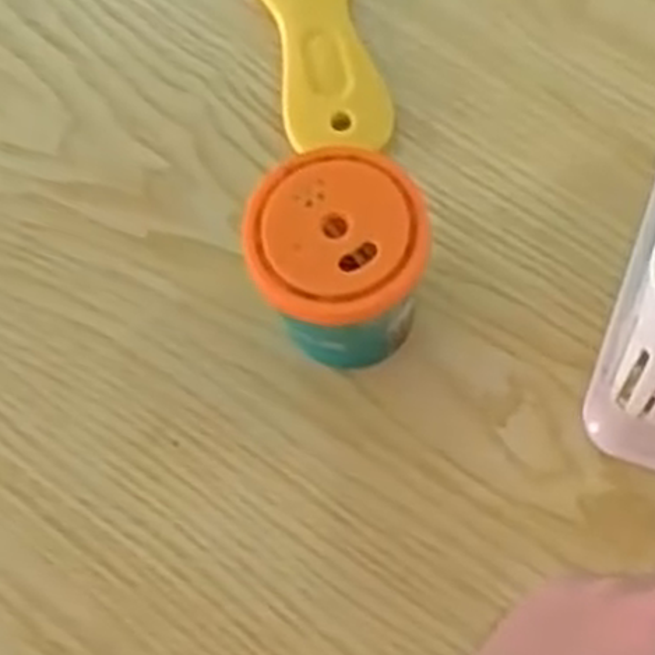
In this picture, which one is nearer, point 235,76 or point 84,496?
point 84,496

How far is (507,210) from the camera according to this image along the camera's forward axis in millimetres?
432

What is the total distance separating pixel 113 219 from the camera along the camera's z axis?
0.445m

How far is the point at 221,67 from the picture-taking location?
469 millimetres

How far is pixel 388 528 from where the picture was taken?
391 millimetres

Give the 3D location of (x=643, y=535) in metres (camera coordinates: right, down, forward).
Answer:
(0.110, 0.073, 0.382)

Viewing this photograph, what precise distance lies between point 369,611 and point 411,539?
0.095 ft

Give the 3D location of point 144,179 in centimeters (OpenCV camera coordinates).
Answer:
(-7.3, -5.9, 45.1)

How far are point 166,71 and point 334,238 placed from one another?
0.504 feet

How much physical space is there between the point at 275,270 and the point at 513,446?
4.39 inches

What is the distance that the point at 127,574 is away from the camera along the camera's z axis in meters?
0.393

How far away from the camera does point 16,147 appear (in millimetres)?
462

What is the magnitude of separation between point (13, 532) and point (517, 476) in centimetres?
18.4

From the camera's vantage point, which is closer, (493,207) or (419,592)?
(419,592)

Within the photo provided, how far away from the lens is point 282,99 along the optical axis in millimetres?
457

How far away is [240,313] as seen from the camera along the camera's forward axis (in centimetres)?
42.8

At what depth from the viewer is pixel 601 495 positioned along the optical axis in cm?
38.9

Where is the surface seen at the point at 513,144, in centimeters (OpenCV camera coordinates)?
(7.4, -7.2, 44.5)

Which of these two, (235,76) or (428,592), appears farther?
(235,76)

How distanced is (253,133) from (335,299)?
128 mm

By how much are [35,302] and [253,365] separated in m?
0.091
